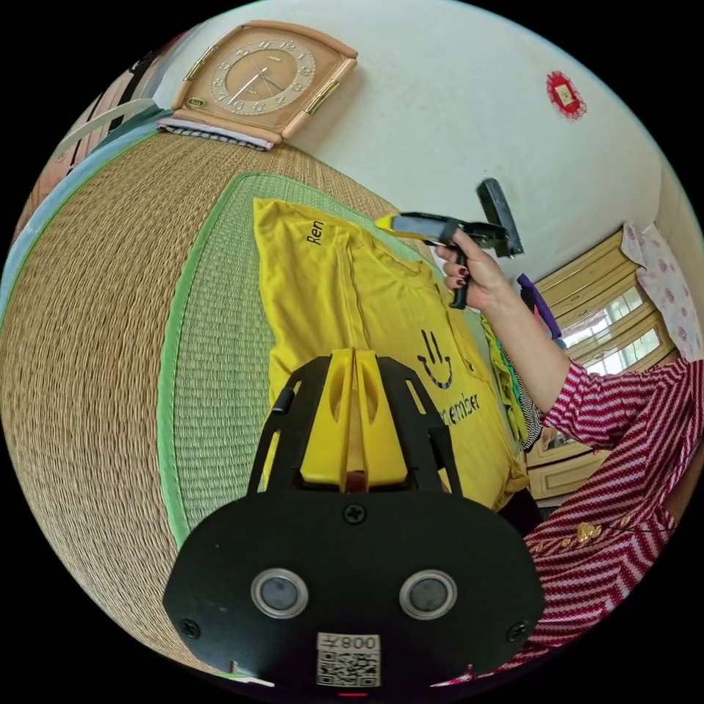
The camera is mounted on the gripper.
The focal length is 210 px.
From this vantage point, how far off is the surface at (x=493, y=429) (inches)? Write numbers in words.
sixteen inches
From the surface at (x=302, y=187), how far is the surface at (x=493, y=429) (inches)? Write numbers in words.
twenty-six inches
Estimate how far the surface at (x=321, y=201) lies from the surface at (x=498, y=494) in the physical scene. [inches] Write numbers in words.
twenty-eight inches
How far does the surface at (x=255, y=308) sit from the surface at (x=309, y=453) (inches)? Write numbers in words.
six inches
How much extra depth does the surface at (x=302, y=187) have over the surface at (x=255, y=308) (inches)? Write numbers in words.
five inches
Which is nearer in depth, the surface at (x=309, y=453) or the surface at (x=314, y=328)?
the surface at (x=309, y=453)
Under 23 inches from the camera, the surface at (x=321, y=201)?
yes
